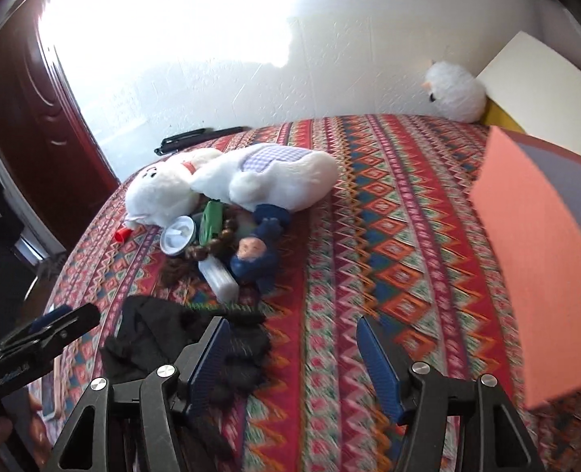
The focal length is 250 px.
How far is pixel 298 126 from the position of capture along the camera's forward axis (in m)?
0.610

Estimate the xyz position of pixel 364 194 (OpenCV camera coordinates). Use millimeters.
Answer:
(113, -66, 368)

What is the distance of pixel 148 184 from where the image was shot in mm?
356

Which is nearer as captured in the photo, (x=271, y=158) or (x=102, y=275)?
(x=271, y=158)

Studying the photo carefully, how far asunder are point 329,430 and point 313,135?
1.818 feet

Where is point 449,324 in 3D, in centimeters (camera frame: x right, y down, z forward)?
(16.3, 8.7, 20.6)

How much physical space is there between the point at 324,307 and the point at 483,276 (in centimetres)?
19.9

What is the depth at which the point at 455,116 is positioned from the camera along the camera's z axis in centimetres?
52.7

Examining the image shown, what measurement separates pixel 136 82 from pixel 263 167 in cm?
71.6

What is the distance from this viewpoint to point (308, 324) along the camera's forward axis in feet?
0.797

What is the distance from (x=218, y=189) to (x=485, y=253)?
365 millimetres

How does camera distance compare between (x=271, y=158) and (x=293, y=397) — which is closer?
(x=293, y=397)

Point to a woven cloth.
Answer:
(400, 226)

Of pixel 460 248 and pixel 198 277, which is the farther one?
pixel 198 277

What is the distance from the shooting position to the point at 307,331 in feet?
0.778

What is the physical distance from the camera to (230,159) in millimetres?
328

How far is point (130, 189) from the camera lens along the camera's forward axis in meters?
0.374

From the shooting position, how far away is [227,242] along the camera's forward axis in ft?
1.006
